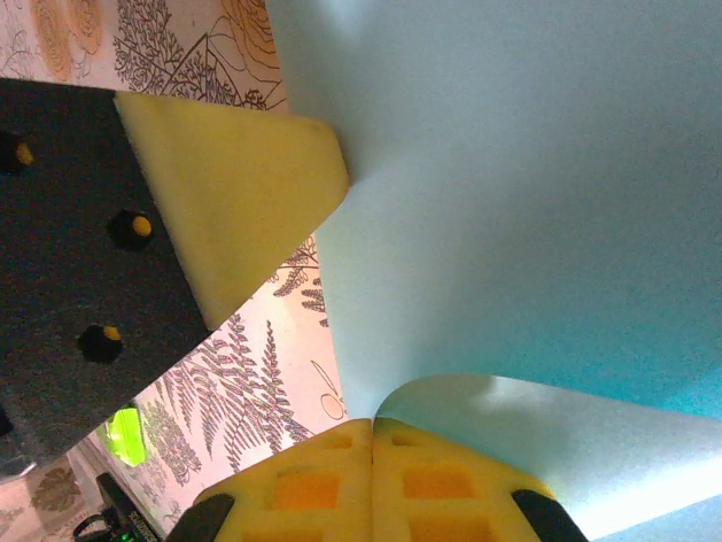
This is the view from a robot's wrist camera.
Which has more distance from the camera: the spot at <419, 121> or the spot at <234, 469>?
The spot at <234, 469>.

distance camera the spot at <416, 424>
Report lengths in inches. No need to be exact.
4 inches.

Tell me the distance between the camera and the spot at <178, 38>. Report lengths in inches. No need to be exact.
5 inches.

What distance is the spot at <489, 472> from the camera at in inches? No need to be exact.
3 inches.

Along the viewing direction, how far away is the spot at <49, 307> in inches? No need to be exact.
2 inches.

